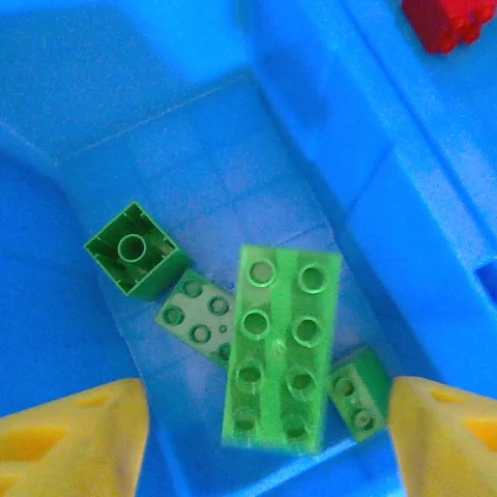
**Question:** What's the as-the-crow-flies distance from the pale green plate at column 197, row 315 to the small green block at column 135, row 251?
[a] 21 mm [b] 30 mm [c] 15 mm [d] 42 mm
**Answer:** d

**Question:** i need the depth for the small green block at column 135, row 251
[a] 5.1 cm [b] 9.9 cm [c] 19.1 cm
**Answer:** c

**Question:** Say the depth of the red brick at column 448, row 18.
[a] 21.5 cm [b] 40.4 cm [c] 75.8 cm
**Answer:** a

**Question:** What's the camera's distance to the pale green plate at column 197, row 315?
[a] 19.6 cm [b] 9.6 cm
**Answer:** a

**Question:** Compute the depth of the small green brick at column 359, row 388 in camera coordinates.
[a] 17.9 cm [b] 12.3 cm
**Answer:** a

